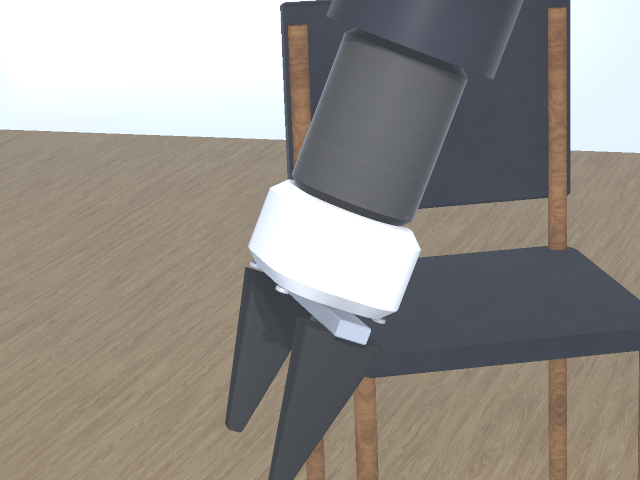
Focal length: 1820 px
deeper object, the spot at <428, 171> vs the spot at <18, 202>: The spot at <18, 202>.
the spot at <105, 239> vs the spot at <281, 309> closest: The spot at <281, 309>.
excess range of the spot at <332, 462> relative to the spot at <292, 142>: 0.5m.
